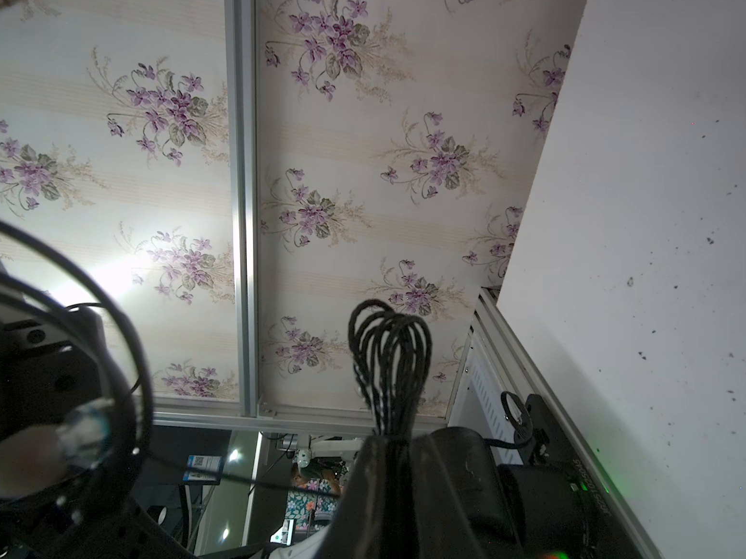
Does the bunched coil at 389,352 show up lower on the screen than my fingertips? no
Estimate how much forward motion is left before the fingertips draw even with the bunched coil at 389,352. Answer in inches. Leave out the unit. 0.6
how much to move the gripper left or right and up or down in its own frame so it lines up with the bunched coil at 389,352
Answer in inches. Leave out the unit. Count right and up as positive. (-0.1, 0.8)
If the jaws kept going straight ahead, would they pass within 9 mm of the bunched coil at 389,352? no
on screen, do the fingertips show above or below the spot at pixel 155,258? below
